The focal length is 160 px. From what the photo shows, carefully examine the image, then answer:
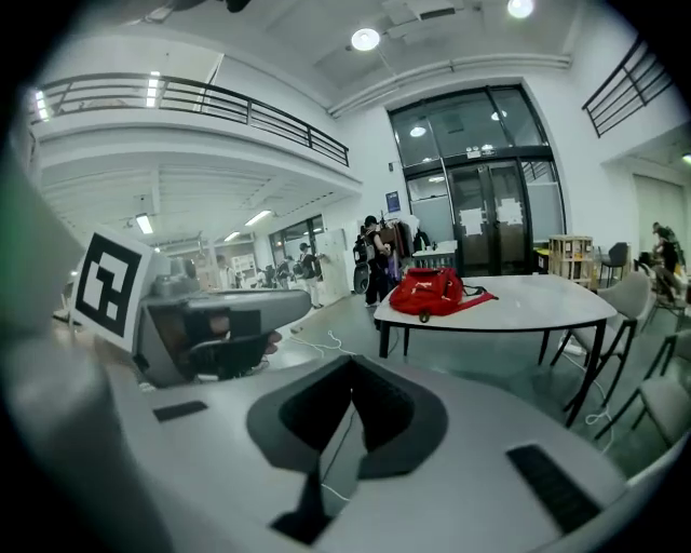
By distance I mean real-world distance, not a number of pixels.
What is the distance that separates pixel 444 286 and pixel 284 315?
78.3cm

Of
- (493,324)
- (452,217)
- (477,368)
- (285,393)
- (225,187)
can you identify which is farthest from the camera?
(452,217)

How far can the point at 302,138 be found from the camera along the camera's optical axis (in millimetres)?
2397

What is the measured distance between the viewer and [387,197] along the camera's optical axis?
10.982 feet

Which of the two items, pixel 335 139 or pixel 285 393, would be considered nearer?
pixel 285 393

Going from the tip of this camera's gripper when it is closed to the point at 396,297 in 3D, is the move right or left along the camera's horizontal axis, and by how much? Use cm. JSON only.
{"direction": "right", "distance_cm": 24.1}

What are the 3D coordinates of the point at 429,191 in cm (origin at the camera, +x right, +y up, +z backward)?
(169.8, 180.7, -312.6)

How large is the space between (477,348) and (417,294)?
1253mm

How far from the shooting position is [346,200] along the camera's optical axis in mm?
3845

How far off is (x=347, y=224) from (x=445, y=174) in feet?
7.999

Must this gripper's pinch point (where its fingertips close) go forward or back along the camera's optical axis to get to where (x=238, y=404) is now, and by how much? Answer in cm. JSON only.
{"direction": "back", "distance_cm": 6.5}

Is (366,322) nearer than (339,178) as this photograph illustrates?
Yes

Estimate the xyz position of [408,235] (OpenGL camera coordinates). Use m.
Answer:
(1.148, 0.772, -3.104)

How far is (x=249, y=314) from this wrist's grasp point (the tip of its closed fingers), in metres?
0.075

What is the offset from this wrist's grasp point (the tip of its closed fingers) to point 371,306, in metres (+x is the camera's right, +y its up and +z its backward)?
(0.381, -0.513, -2.763)

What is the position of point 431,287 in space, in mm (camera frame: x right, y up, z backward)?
(400, -66, -762)

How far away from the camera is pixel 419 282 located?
2.787ft

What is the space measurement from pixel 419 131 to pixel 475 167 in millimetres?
1492

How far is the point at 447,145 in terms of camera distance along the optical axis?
102.94 inches

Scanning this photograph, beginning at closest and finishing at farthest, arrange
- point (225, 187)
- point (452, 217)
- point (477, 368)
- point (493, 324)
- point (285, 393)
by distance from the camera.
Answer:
point (285, 393)
point (493, 324)
point (477, 368)
point (225, 187)
point (452, 217)

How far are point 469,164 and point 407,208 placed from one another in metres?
1.660

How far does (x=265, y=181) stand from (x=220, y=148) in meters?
1.368

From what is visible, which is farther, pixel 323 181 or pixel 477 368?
pixel 323 181

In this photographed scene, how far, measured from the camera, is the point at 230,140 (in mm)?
1304

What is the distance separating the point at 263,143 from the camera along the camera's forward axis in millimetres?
1587

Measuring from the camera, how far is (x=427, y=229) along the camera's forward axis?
3.325 m

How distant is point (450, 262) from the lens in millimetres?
2817
